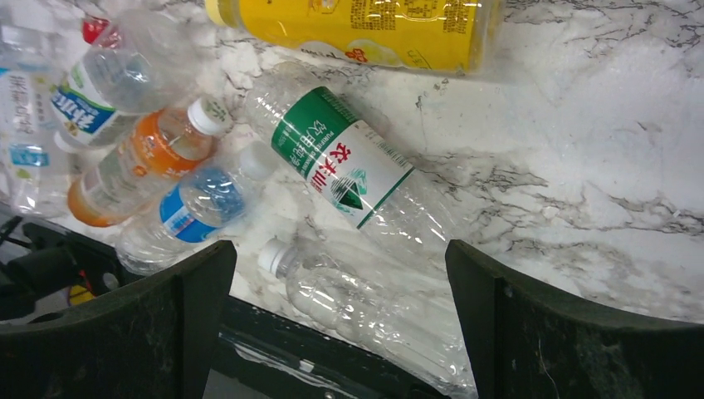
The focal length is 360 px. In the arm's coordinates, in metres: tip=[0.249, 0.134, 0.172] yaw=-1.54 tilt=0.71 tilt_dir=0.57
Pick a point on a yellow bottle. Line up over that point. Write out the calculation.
Yellow bottle: pixel (433, 35)
Going straight down, the gripper lands at: (407, 187)
Offset right in the image ≈ 0.017 m
Offset up in the image ≈ 0.092 m
Image right, in the arm's axes = (cos(yaw), sin(yaw)) = (cos(-1.54), sin(-1.54)) = (0.031, -1.000)
Image up, in the arm's axes = (-sin(yaw), cos(yaw)) = (1.000, 0.031)
Move = offset right × image right + offset up × image up = 0.017 × (0.031, -1.000) + 0.092 × (1.000, 0.031) = (0.093, -0.014) m
New position = tip + move = (0.249, 0.134) + (0.093, -0.014) = (0.342, 0.120) m
Distance to move = √(0.093² + (-0.014)²) = 0.094 m
Lined up before the move (within 0.02 m)? 0.094 ≥ 0.02, so no
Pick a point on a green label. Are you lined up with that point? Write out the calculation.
Green label: pixel (319, 116)
Going straight down, the gripper lands at: (407, 187)
Offset right in the image ≈ -0.063 m
Offset up in the image ≈ 0.046 m
Image right, in the arm's axes = (cos(yaw), sin(yaw)) = (cos(-1.54), sin(-1.54)) = (0.031, -1.000)
Image up, in the arm's axes = (-sin(yaw), cos(yaw)) = (1.000, 0.031)
Move = offset right × image right + offset up × image up = -0.063 × (0.031, -1.000) + 0.046 × (1.000, 0.031) = (0.044, 0.064) m
New position = tip + move = (0.249, 0.134) + (0.044, 0.064) = (0.293, 0.198) m
Distance to move = √(0.044² + 0.064²) = 0.078 m
Lined up (within 0.02 m)? 0.078 ≥ 0.02, so no
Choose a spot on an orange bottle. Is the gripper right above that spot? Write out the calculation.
Orange bottle: pixel (172, 140)
Going straight down, the gripper lands at: (407, 187)
Offset right in the image ≈ -0.207 m
Offset up in the image ≈ 0.024 m
Image right, in the arm's axes = (cos(yaw), sin(yaw)) = (cos(-1.54), sin(-1.54)) = (0.031, -1.000)
Image up, in the arm's axes = (-sin(yaw), cos(yaw)) = (1.000, 0.031)
Move = offset right × image right + offset up × image up = -0.207 × (0.031, -1.000) + 0.024 × (1.000, 0.031) = (0.018, 0.208) m
New position = tip + move = (0.249, 0.134) + (0.018, 0.208) = (0.267, 0.342) m
Distance to move = √(0.018² + 0.208²) = 0.209 m
Lined up (within 0.02 m)? 0.209 ≥ 0.02, so no
